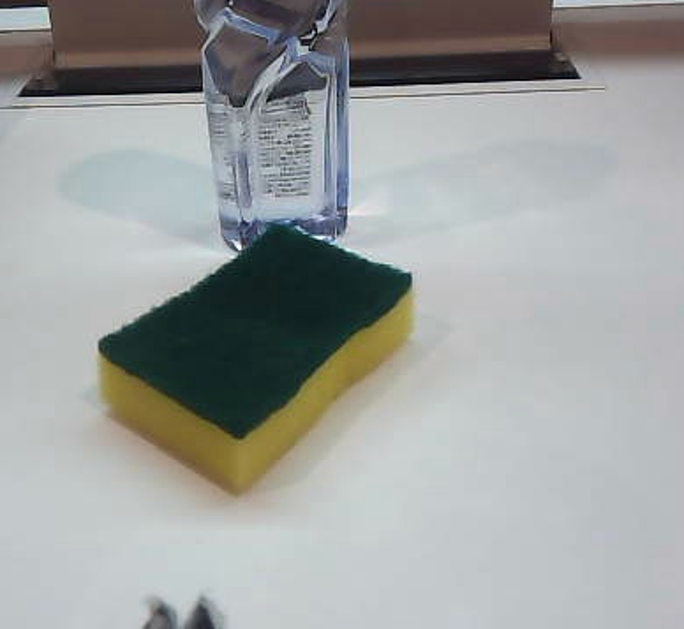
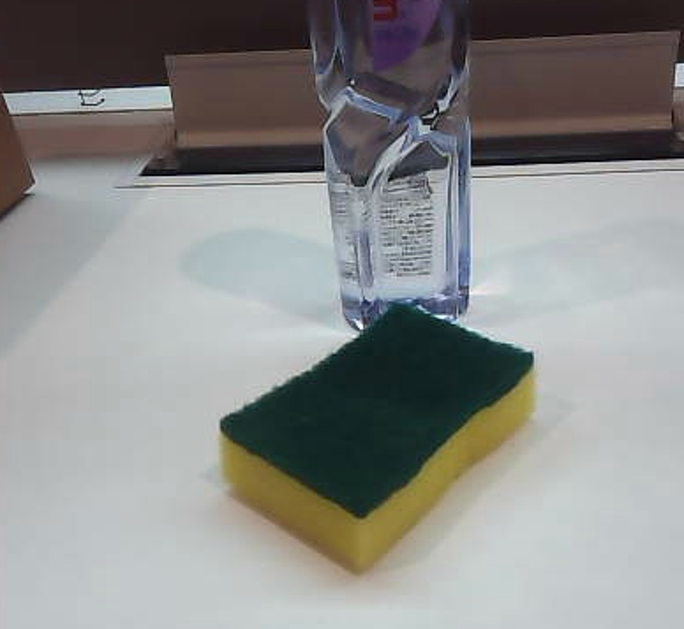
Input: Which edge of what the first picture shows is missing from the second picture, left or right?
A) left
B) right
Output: B
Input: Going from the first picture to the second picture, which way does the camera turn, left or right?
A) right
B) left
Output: B
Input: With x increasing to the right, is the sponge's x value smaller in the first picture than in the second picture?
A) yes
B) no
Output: A
